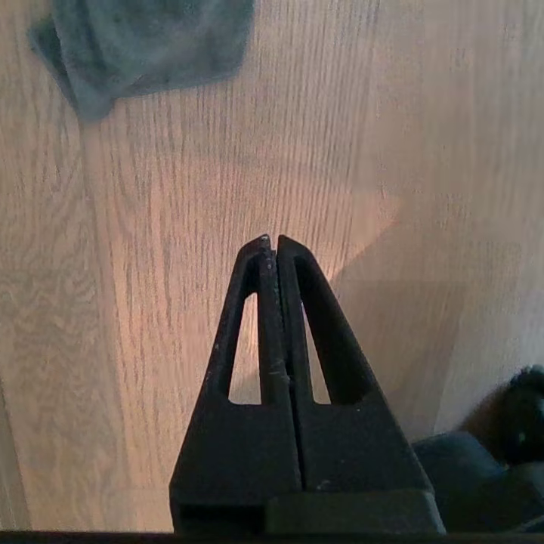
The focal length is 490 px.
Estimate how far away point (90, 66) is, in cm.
39.5
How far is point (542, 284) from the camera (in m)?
0.504
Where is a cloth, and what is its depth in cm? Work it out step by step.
Pixel: (140, 45)
Endpoints: (43, 60), (242, 60)
Size in pixels = 242 - 43 = 199 px
Physical size ≈ 16.8 cm
Distance from the camera = focal length × physical size / size in pixels = 490 × 16.8 / 199 = 41.4 cm
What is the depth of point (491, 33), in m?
0.409
